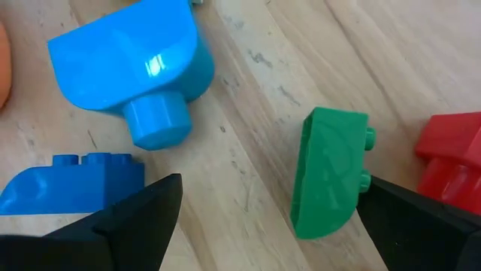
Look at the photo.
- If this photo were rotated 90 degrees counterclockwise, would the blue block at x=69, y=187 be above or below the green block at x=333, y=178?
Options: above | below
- below
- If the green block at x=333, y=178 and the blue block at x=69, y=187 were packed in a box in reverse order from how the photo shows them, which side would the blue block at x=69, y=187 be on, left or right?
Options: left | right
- right
